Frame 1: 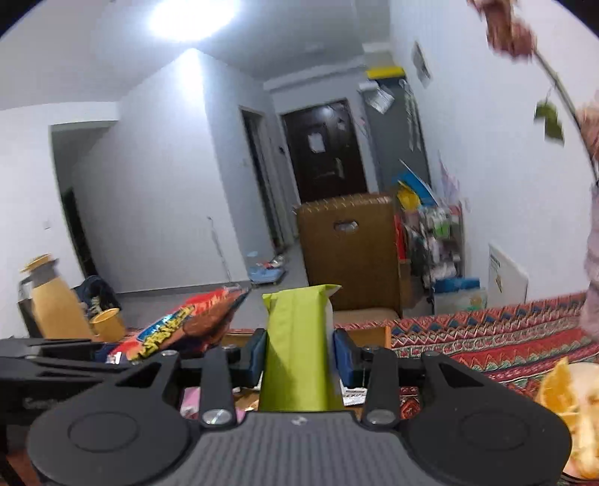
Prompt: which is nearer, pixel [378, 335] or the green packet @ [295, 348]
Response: the green packet @ [295, 348]

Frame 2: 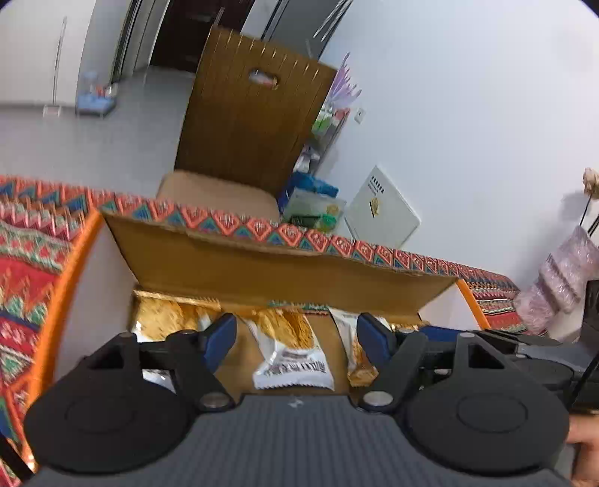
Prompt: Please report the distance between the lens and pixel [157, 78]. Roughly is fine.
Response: 9 feet

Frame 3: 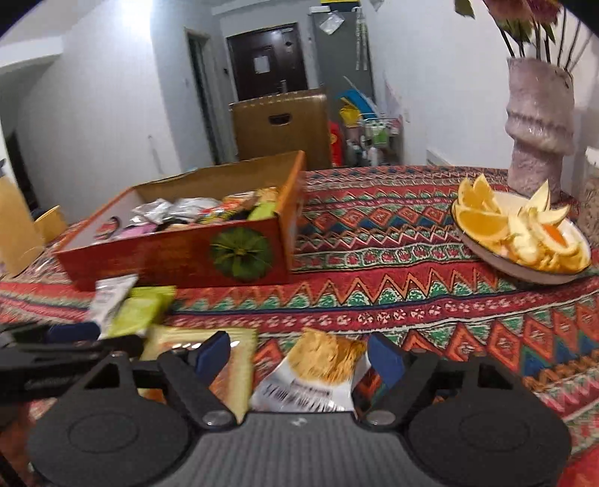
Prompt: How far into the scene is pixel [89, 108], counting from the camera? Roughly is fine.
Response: 7 feet

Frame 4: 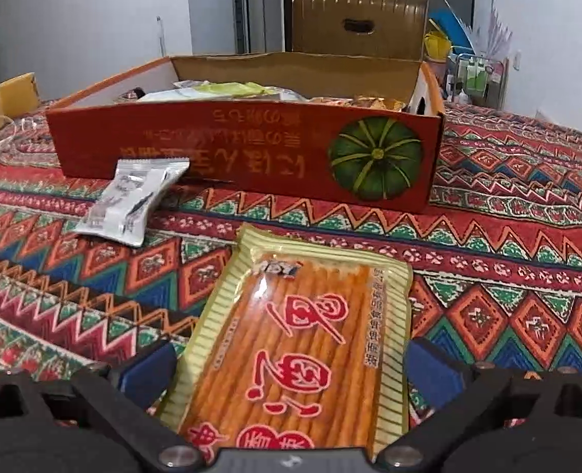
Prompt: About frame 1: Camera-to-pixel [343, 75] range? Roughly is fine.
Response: 12 feet

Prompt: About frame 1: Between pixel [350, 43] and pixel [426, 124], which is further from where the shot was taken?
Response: pixel [350, 43]

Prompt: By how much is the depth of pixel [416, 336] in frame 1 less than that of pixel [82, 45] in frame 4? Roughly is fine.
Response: 7 feet

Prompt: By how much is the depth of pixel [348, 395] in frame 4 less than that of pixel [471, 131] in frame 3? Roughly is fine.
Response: 2 feet

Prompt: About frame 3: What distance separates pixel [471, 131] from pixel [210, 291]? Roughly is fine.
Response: 3 feet

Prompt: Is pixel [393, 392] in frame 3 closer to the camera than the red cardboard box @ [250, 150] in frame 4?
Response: yes

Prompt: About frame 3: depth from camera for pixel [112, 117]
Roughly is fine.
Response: 7 feet

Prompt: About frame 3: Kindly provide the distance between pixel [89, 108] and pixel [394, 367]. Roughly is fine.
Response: 12 feet

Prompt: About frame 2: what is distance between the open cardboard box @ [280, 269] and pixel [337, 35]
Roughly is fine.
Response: 8 feet

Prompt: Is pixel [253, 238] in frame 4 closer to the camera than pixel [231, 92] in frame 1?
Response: yes

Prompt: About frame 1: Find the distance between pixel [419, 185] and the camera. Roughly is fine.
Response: 7 feet

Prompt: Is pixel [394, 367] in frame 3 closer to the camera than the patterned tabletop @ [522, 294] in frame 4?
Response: yes

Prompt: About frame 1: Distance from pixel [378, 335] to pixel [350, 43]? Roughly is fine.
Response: 13 feet

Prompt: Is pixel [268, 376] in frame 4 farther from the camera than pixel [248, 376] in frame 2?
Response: no

